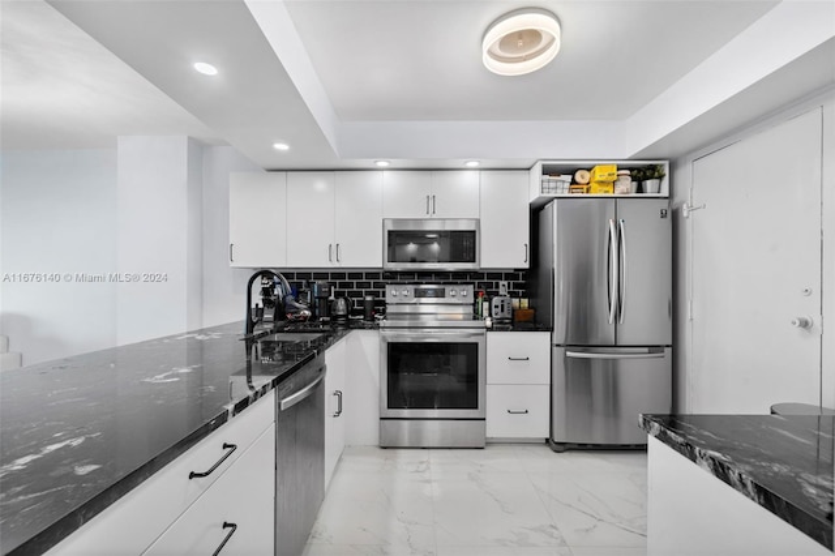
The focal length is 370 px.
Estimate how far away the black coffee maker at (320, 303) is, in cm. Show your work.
Edges: (322, 280), (320, 320)
Actual span ≈ 34.9 cm
Span in the image = sqrt((322 - 320)^2 + (320 - 280)^2) = 40 px
Distance = focal length * actual span / span in the image = 370 * 34.9 / 40 = 322.8 cm
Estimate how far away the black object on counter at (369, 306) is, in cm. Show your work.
Edges: (369, 293), (369, 321)
Actual span ≈ 24.6 cm
Span in the image = 321 - 293 = 28 px
Distance = focal length * actual span / span in the image = 370 * 24.6 / 28 = 325.1 cm
